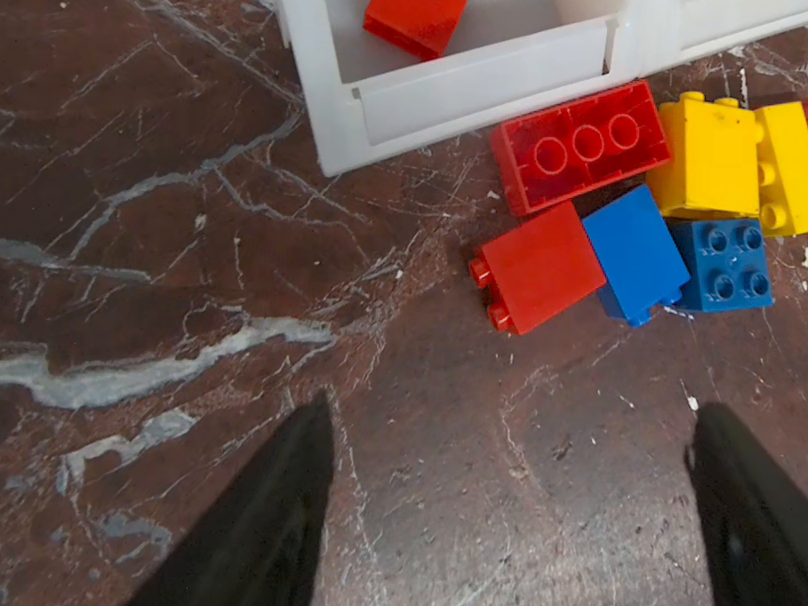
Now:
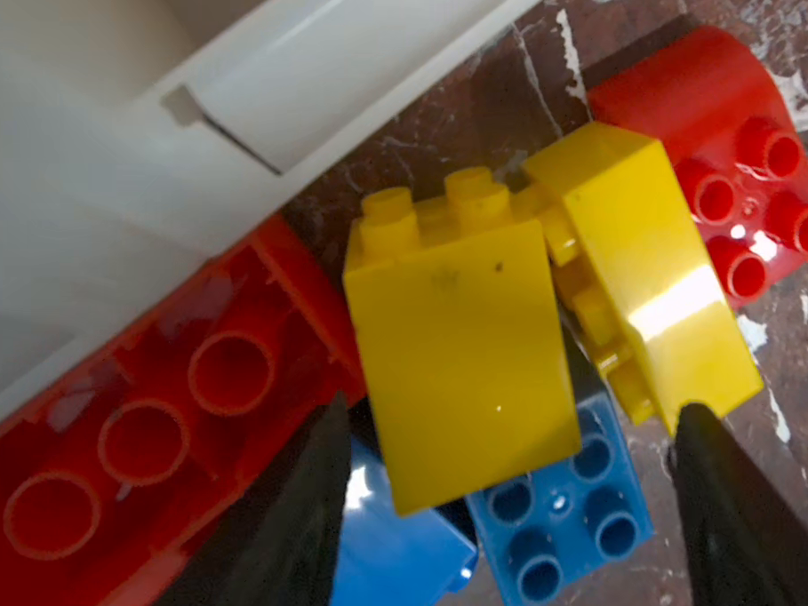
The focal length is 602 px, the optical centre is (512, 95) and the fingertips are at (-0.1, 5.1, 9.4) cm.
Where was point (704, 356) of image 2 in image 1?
out of view
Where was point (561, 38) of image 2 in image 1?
[741, 80]
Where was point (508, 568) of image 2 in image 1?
[708, 279]
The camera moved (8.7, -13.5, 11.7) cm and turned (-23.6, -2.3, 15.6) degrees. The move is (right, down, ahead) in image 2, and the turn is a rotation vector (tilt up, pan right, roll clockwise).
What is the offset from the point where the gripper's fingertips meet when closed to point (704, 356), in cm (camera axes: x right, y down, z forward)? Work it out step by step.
In image 1: out of view, so can't triangulate
Depth by eye ≈ 10.6 cm
Right of the camera ≈ 3.4 cm
Down from the camera ≈ 4.3 cm
Offset = (right, down, depth) - fingertips = (3.4, 4.3, 10.6) - (-0.1, 5.1, 9.4) = (3.5, -0.8, 1.2) cm
Would the fingertips close on that exact spot? maybe
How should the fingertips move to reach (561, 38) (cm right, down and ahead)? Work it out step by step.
In image 1: (741, 80)
Lens distortion: small
Without the rotation = (741, 80) rotated by (23.6, 2.3, -15.6) degrees = (749, -264)
Parallax in y = -264 - 38 = -302 px
Pixels from centre = -264 - 95 = -359 px
Depth = (focal length * move down - pixels from centre * move ahead) / parallax = (602 * (-13.5) - (-359) * 11.7) / (-302) = (-8127 - (-4200.3)) / (-302) = -3926.7 / (-302) = 13.0 cm
Right of the camera = (x - centre x) * depth / focal length = (561 - 512) * 13.0 / 602 = 1.1 cm
Down from the camera = (y - centre y) * depth / focal length = (38 - 95) * 13.0 / 602 = -1.2 cm
Offset = (right, down, depth) - fingertips = (1.1, -1.2, 13.0) - (-0.1, 5.1, 9.4) = (1.2, -6.3, 3.6) cm
Would the fingertips close on that exact spot? no
